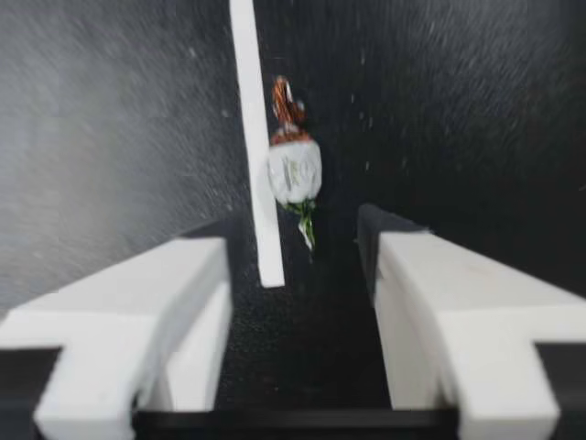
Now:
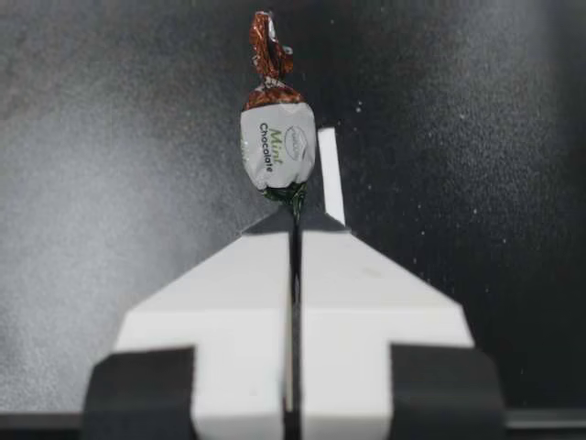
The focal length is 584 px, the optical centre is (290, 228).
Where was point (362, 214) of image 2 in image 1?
[285, 48]
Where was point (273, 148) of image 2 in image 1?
moved
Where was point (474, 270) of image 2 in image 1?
[436, 119]
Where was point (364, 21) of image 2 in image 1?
out of view
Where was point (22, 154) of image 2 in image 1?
out of view
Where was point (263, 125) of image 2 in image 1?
moved
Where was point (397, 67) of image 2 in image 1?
out of view
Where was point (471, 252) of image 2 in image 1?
[432, 94]
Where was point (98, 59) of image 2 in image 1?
out of view
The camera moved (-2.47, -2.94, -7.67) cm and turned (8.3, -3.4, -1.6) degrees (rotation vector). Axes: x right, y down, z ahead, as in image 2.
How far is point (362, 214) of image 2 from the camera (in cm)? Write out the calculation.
In image 1: (285, 48)
Lens distortion: small
Corrected for the turn = (285, 48) rotated by (-8.3, 3.4, 1.6) degrees = (323, 138)
Shift in y = 138 − 214 = -76 px
Pixels from centre = 138 − 228 = -90 px
Depth = (focal length × move down − pixels from centre × move ahead) ÷ shift = (584 × (-2.94) − (-90) × (-7.67)) ÷ (-76) = (-1716.96 − 690.3) ÷ (-76) = -2407.26 ÷ (-76) = 31.7 cm
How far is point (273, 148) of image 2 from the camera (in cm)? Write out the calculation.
In image 1: it moved, so can't triangulate
Depth ≈ 13.0 cm
